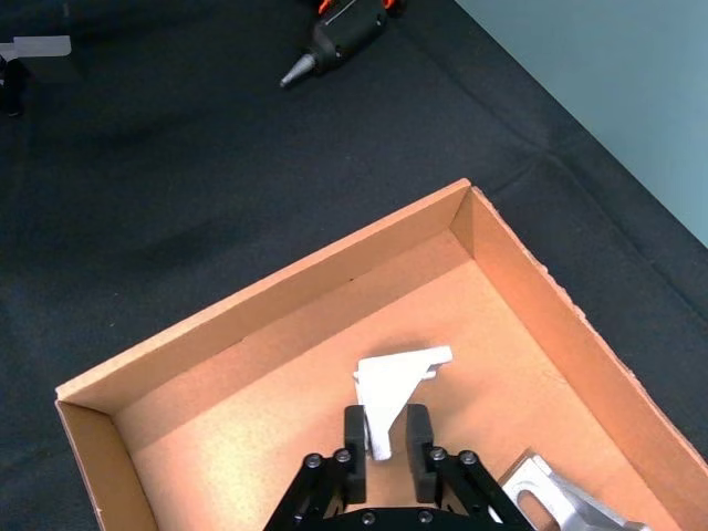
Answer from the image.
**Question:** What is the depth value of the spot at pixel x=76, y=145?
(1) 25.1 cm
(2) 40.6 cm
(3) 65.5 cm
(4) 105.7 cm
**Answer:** 1

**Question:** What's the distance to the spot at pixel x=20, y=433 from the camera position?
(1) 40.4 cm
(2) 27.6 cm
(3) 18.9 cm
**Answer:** 3

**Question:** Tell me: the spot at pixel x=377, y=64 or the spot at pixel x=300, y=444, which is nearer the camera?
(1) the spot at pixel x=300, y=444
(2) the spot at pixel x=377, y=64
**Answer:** 1

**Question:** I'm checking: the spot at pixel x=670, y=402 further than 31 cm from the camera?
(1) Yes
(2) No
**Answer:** 2

